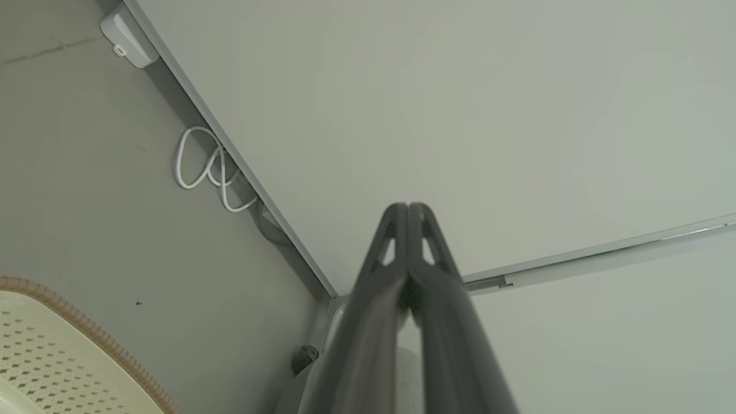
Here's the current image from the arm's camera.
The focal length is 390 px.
For the log: distance between pixel column 128, row 130 and pixel column 307, row 127? Give it in cm.

approximately 28.9 cm

For the log: distance between pixel column 517, row 285 and pixel column 551, row 156? Give it in cm.

approximately 35.8 cm

For the log: distance between pixel column 20, row 146 and pixel column 152, row 268? Give it in cm.

approximately 23.9 cm

How far does the camera sit from pixel column 551, row 156? Give it in cm.

approximately 69.4 cm

When you look at this photo, can you tell me which of the two, pixel column 307, row 127 or pixel column 517, row 285, is positioned farther away from the camera that took it?

pixel column 517, row 285

I'm trying to figure out if pixel column 20, row 146 or pixel column 152, row 268 is closer to the camera. Which?

pixel column 20, row 146

is pixel column 228, row 52 closer than 140 cm to the camera

yes

Depth reading at pixel column 128, row 130? Give it in cm.

approximately 67.8 cm

